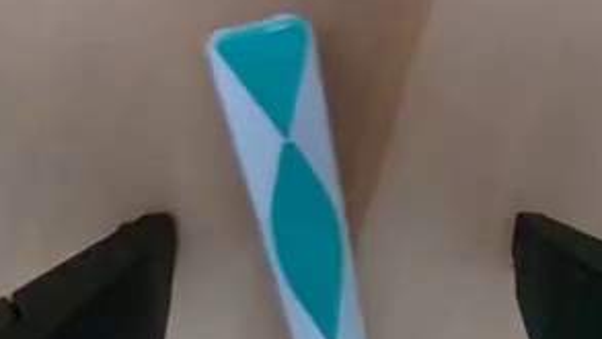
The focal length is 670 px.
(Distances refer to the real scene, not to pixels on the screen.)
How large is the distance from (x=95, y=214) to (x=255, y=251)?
0.087 ft

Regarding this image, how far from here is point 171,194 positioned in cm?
10.6

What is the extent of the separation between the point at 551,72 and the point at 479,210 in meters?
0.03

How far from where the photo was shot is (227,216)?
0.352 ft

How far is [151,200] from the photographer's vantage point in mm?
106

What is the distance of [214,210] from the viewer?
107mm

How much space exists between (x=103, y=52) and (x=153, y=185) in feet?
0.07

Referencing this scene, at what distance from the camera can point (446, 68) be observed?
0.334 ft

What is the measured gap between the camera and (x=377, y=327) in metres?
0.12

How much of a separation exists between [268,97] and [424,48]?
1.02 inches

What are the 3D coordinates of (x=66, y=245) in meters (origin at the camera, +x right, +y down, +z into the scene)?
(-0.038, 0.012, 0.107)

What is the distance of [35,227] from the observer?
0.11 meters

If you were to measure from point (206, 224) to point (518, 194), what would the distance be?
0.167 feet

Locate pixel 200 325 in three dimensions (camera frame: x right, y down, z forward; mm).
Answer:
(-17, 26, 113)

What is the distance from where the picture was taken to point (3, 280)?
10.9 centimetres

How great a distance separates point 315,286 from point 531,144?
4.1 cm

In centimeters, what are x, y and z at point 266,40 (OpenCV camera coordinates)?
(-0.5, -1.8, 9.1)

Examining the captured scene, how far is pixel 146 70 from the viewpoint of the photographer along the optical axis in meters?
0.10
